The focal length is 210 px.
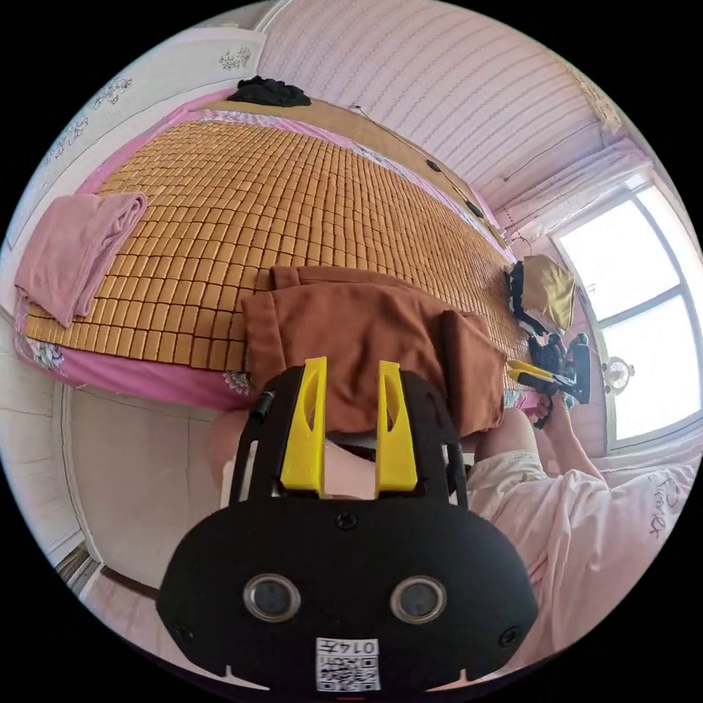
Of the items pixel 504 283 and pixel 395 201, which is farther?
pixel 504 283

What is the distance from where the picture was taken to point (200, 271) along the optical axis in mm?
265

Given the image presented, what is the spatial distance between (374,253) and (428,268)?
204 millimetres

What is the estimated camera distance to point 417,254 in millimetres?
557

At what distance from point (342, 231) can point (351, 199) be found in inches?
6.43

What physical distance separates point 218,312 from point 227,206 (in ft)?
0.827

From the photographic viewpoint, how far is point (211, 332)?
0.855 feet

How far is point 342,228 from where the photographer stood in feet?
1.424

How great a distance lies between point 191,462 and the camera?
1.936 ft

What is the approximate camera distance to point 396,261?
0.492 meters

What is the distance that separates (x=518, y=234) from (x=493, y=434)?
2.384 m

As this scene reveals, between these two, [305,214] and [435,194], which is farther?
[435,194]

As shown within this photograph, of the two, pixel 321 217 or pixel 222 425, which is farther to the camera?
pixel 321 217

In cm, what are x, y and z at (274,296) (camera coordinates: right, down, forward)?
(-10.8, -8.5, 26.1)

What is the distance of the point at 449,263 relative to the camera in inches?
25.36

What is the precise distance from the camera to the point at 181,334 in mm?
236

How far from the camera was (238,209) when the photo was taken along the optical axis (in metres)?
0.318

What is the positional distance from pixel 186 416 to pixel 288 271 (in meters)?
0.729

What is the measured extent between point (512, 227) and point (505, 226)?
8.2cm

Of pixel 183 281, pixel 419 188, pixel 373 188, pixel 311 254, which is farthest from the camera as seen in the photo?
pixel 419 188

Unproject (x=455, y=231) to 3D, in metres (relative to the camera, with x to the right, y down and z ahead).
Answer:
(0.466, -0.592, 0.782)

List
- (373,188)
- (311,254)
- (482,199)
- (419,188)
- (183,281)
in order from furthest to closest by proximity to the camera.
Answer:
1. (482,199)
2. (419,188)
3. (373,188)
4. (311,254)
5. (183,281)

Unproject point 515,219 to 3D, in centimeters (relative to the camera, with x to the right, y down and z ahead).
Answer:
(185.0, -159.6, 158.9)
